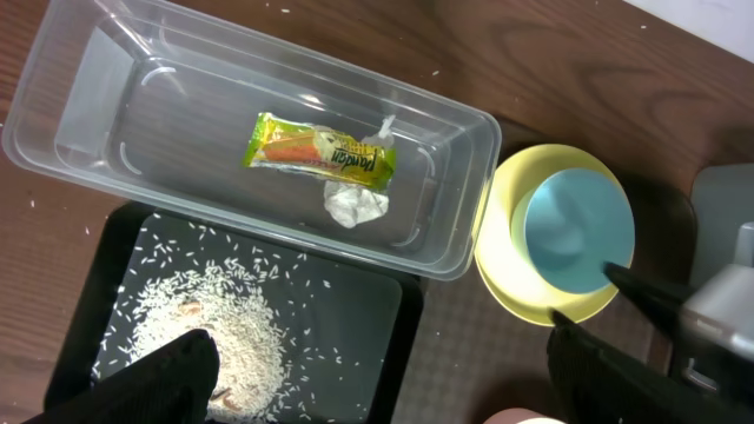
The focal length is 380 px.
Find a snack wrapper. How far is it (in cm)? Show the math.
Pixel: (299, 147)
Endpoints: (251, 137), (392, 173)
Size in the image = sqrt((392 - 251)^2 + (173 - 137)^2) = 146 px
Real size ≈ 13.5 cm
Distance = focal length * real size / size in the image = 380 * 13.5 / 146 = 35.1 cm
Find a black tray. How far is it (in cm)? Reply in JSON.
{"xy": [362, 316], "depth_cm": 37.5}
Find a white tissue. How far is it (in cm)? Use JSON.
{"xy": [355, 205], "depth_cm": 34.1}
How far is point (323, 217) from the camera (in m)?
0.37
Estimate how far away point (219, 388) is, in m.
0.34
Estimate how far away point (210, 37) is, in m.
0.30
